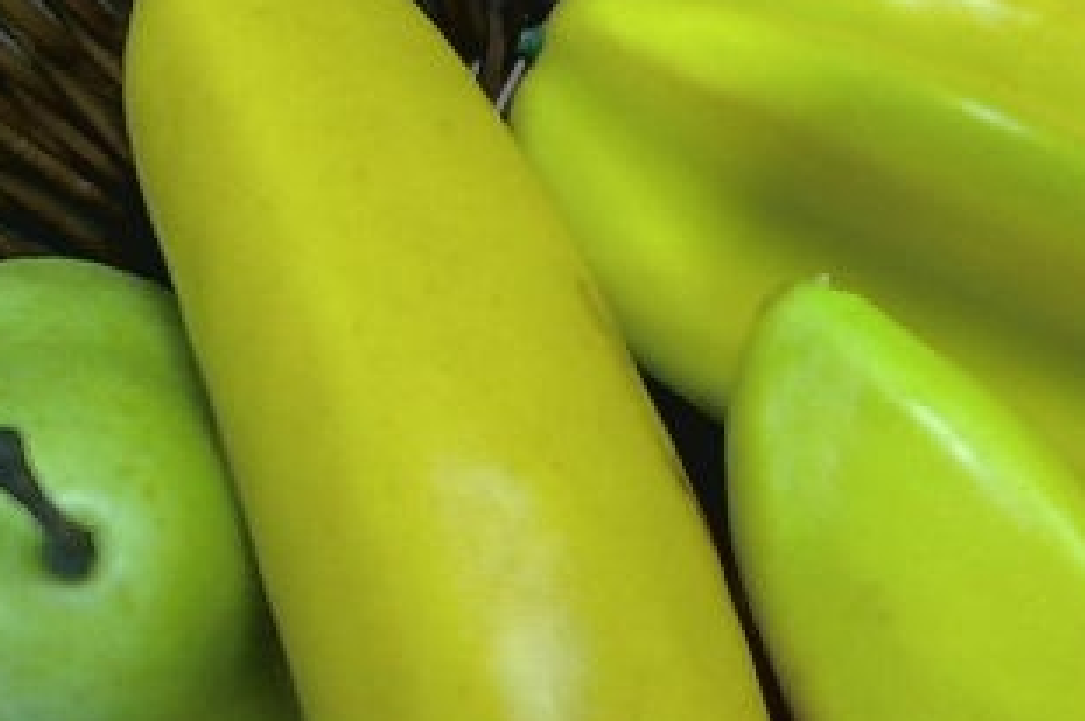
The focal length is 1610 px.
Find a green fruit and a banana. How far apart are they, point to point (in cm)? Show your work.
Green fruit: pixel (26, 691), depth ≈ 16.2 cm
Banana: pixel (484, 551), depth ≈ 14.2 cm
Offset in the image plane ≈ 4.9 cm
Depth offset = 16.2 - 14.2 = 2.0 cm
Distance = sqrt(offset in the image plane^2 + depth offset^2) = sqrt(4.9^2 + 2.0^2) = 5.3 cm
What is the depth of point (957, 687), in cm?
14.9
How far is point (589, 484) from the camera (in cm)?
14.8
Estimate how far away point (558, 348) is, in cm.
15.7
